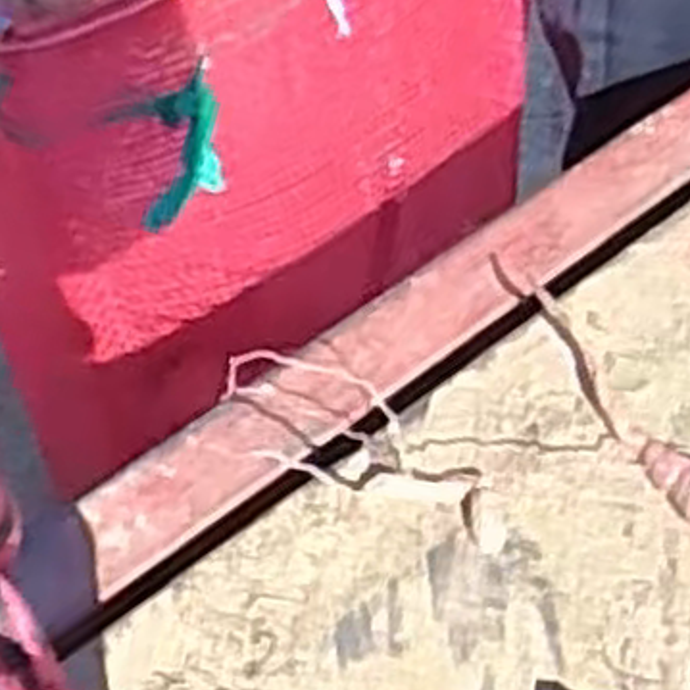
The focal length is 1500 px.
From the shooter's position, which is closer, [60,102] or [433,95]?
[60,102]

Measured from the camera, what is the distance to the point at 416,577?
0.476m

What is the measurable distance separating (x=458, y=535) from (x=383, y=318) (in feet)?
0.385

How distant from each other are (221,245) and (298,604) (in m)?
0.271

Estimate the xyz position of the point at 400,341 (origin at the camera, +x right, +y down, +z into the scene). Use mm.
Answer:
(21, -1, 567)

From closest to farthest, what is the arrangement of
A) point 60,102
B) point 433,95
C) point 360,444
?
point 360,444 < point 60,102 < point 433,95

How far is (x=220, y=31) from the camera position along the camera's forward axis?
66.2 cm

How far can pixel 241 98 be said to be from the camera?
2.250ft

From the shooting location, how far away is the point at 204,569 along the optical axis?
0.486m

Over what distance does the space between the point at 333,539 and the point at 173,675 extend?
6.8 centimetres

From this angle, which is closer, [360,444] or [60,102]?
[360,444]

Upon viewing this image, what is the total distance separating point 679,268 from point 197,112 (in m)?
0.211

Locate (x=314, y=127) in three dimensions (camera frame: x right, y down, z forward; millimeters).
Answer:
(-14, -102, 715)

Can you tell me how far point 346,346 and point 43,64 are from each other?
18.3 cm

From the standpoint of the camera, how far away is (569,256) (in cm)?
58.6

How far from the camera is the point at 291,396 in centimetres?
54.6

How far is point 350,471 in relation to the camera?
0.505 m

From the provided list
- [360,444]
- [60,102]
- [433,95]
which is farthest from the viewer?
[433,95]

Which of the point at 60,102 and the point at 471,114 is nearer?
the point at 60,102

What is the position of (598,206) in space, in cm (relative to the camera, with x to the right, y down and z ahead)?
(10.2, -5.6, 60.3)

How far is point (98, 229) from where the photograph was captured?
26.46 inches

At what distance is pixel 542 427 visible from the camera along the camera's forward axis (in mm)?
513

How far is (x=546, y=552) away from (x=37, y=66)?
306 millimetres
